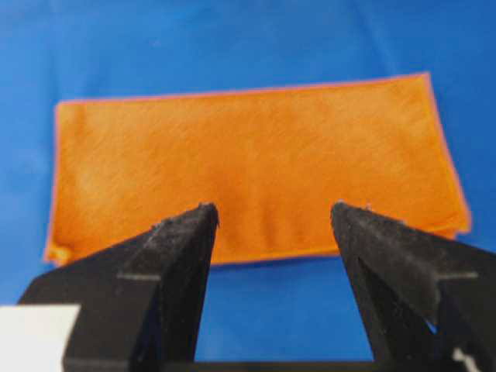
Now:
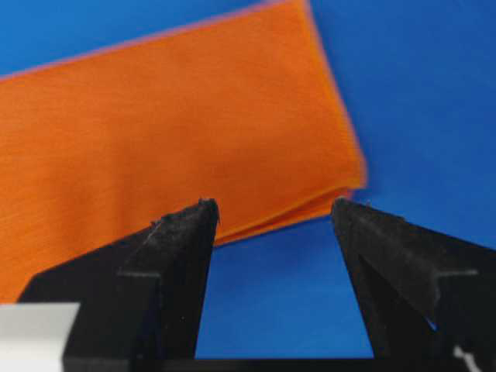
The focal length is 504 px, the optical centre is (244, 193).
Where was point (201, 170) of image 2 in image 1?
[324, 193]
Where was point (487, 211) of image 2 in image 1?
out of view
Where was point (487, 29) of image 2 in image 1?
out of view
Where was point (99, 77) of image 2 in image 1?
[251, 104]
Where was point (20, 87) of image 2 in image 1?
[187, 101]
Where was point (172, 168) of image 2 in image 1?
[300, 187]
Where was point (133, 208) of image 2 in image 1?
[265, 211]
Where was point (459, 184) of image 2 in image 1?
out of view
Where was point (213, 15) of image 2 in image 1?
[348, 74]
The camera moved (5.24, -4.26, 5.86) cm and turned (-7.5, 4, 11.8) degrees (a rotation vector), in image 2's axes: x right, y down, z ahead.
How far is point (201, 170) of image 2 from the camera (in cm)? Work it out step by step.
Same point in image 1: (324, 193)
Lens distortion: small
Corrected for the turn = (324, 193) rotated by (7.5, -4, -11.8) degrees = (281, 115)
Parallax in x = 281 - 201 = 80 px
Pixels from centre = 281 - 244 = 37 px
Depth = (focal length * move right - pixels from centre * move ahead) / parallax = (504 * 5.24 - 37 * 5.86) / 80 = (2640.96 - 216.82) / 80 = 2424.14 / 80 = 30.3 cm
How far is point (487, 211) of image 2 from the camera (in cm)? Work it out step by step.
Same point in image 1: out of view, so can't triangulate
Depth by eye: about 29.3 cm
